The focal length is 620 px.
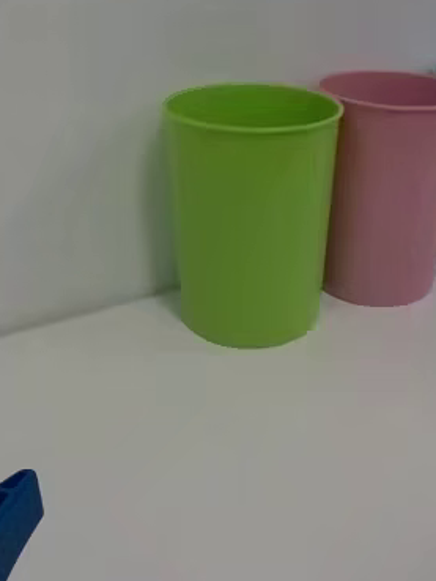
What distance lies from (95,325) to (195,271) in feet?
0.445

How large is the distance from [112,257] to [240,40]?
10.15 inches

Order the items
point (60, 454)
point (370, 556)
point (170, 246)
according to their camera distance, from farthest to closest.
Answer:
point (170, 246) > point (60, 454) > point (370, 556)

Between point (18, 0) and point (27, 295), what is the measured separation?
27.3 centimetres

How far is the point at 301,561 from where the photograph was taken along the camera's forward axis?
0.401 metres

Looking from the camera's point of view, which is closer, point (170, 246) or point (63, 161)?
point (63, 161)

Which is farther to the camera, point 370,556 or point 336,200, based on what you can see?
point 336,200

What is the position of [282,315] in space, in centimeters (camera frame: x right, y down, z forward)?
(6.4, 2.5, 60.1)

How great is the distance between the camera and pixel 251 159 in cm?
51.2

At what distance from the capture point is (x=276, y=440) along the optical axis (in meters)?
0.502

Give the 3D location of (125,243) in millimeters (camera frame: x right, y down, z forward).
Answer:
(-97, -50, 673)

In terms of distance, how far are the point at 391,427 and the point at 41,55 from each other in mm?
437

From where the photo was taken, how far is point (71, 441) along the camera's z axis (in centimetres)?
51.3

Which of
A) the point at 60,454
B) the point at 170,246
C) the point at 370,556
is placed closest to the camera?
the point at 370,556

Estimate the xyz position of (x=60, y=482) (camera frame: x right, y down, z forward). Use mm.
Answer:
(-118, 145, 474)

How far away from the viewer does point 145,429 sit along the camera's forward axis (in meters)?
0.522

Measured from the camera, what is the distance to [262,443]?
0.499 metres

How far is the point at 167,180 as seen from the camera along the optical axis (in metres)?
0.660

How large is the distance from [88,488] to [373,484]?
0.700 ft

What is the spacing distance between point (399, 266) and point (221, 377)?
0.230 metres

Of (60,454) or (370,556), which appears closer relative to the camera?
(370,556)

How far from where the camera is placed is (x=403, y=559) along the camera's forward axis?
39.6cm

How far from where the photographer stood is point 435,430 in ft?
1.638
